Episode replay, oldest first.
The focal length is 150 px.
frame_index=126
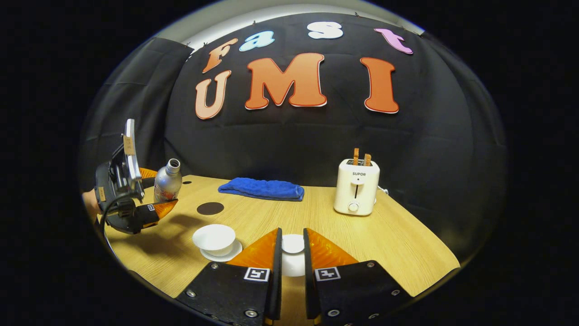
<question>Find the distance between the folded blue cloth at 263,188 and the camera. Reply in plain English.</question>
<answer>The depth of the folded blue cloth at 263,188 is 607 mm.</answer>
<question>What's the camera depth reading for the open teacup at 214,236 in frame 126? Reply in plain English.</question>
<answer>The open teacup at 214,236 in frame 126 has a depth from the camera of 219 mm.</answer>
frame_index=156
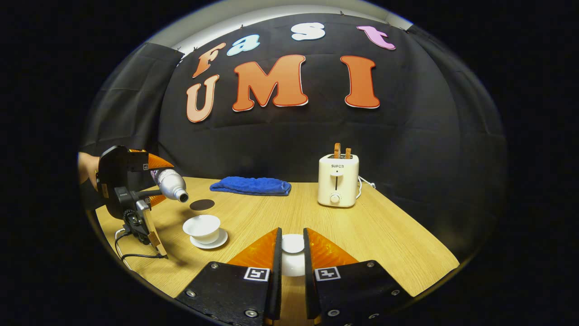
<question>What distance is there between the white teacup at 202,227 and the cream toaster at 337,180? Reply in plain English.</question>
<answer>Going straight from the white teacup at 202,227 to the cream toaster at 337,180 covers 371 mm.</answer>
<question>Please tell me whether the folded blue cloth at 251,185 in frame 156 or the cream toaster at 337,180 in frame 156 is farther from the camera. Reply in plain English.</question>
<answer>Of the pair the folded blue cloth at 251,185 in frame 156 and the cream toaster at 337,180 in frame 156, the one farther out is the folded blue cloth.</answer>
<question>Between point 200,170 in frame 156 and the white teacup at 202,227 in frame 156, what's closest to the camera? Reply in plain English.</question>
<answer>Out of point 200,170 in frame 156 and the white teacup at 202,227 in frame 156, closest to the camera is the white teacup at 202,227 in frame 156.</answer>
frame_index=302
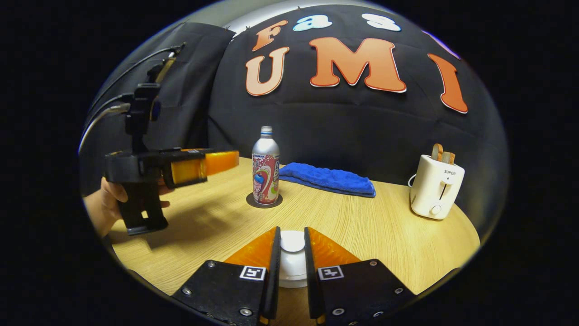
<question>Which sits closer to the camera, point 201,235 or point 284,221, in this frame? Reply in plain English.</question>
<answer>Of point 201,235 and point 284,221, the lower depth value goes to point 201,235.</answer>
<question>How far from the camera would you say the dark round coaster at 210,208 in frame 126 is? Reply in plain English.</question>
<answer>The depth of the dark round coaster at 210,208 in frame 126 is 426 mm.</answer>
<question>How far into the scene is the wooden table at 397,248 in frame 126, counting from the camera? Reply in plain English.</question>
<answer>The wooden table at 397,248 in frame 126 has a depth from the camera of 196 mm.</answer>
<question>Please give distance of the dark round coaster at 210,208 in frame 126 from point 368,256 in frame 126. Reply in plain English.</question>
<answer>The actual distance between the dark round coaster at 210,208 in frame 126 and point 368,256 in frame 126 is close to 488 mm.</answer>
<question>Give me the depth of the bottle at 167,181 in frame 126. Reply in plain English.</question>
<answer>The range from the camera to the bottle at 167,181 in frame 126 is 214 mm.</answer>
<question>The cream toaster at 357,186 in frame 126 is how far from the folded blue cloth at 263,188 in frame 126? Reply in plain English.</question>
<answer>Taking depth into account, the folded blue cloth at 263,188 in frame 126 and the cream toaster at 357,186 in frame 126 are 390 mm apart.</answer>
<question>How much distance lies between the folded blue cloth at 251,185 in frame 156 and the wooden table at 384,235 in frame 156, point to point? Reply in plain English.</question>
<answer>Going straight from the folded blue cloth at 251,185 in frame 156 to the wooden table at 384,235 in frame 156 covers 535 mm.</answer>
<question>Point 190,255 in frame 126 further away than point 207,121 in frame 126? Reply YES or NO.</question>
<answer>NO.</answer>
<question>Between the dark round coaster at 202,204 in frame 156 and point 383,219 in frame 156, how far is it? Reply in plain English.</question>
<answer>In the real scene, point 383,219 in frame 156 and the dark round coaster at 202,204 in frame 156 are separated by 584 mm, point to point.</answer>
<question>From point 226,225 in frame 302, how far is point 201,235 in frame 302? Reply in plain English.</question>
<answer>Going straight from point 226,225 in frame 302 to point 201,235 in frame 302 covers 62 mm.</answer>
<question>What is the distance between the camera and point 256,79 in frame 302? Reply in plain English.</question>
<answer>The z-distance from the camera to point 256,79 in frame 302 is 662 mm.</answer>
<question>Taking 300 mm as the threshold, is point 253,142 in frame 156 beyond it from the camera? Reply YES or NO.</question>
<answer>YES.</answer>
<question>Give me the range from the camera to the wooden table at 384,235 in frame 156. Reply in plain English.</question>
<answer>The estimated depth of the wooden table at 384,235 in frame 156 from the camera is 236 mm.</answer>
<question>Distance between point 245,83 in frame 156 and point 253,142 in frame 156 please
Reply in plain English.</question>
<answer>Taking depth into account, point 245,83 in frame 156 and point 253,142 in frame 156 are 358 mm apart.</answer>
